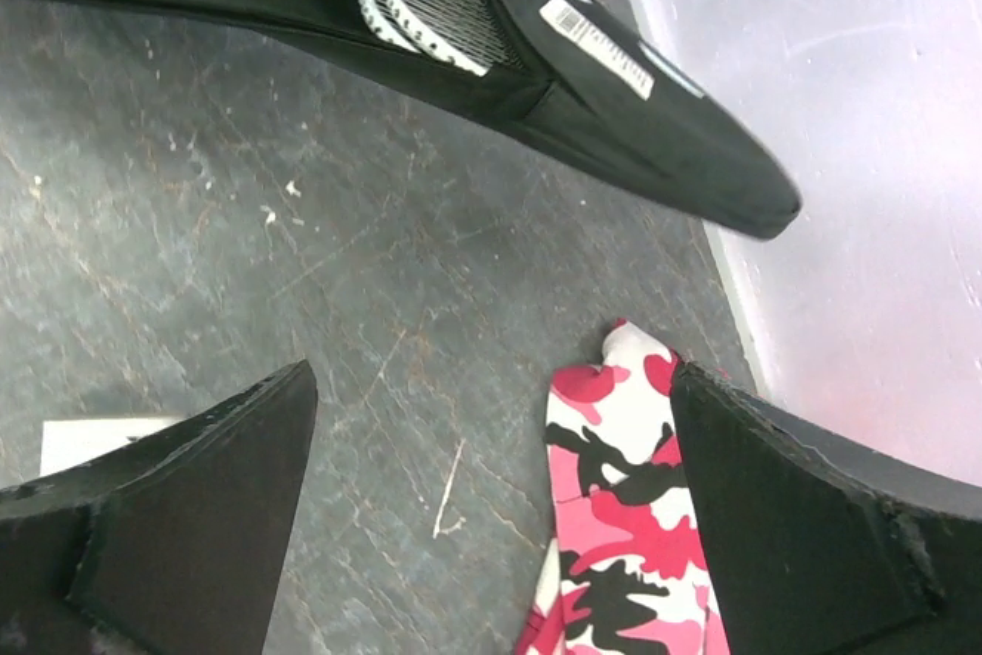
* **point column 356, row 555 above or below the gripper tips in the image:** Below.
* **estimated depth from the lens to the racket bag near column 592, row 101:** 10.9 inches.
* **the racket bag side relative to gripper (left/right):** Right.
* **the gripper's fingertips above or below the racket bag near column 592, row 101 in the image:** Below.
